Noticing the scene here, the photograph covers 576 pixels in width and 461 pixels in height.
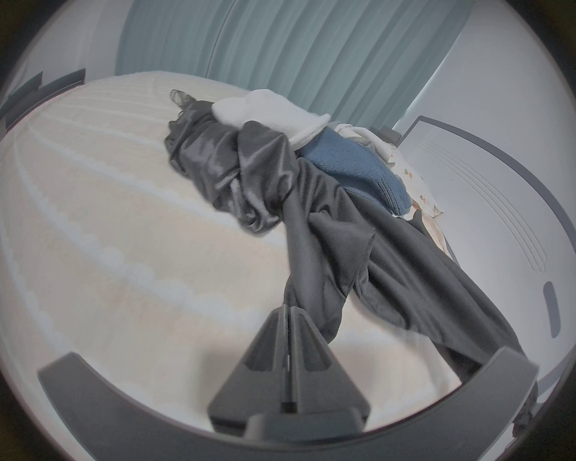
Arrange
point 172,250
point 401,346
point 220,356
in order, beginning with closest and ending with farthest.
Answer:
point 220,356 < point 172,250 < point 401,346

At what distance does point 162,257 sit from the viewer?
0.094m

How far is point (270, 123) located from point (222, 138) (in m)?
0.065

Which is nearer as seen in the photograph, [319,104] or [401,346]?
[401,346]

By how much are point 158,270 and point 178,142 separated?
145 mm

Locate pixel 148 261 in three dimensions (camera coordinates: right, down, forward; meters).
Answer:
(-0.099, 0.022, 0.087)

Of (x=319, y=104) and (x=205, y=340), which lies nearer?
(x=205, y=340)

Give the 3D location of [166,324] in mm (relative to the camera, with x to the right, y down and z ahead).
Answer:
(-74, 58, 71)

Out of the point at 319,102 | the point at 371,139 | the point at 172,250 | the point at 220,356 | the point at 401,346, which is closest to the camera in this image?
the point at 220,356

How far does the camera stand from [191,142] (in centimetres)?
14.4

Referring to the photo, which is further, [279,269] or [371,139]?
[371,139]

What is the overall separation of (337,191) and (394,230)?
79 mm

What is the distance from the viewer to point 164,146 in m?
0.161

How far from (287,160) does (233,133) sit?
0.229 feet

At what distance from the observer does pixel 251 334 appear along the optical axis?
3.56 inches

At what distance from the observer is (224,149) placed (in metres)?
0.133

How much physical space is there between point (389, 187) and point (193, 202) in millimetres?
242

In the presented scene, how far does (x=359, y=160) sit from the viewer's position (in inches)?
7.59

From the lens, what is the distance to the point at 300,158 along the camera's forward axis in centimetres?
19.6

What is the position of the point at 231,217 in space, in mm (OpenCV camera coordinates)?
(-53, -12, 142)

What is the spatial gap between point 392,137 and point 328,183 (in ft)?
4.189

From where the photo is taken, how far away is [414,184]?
487 millimetres

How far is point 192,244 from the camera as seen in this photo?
110mm
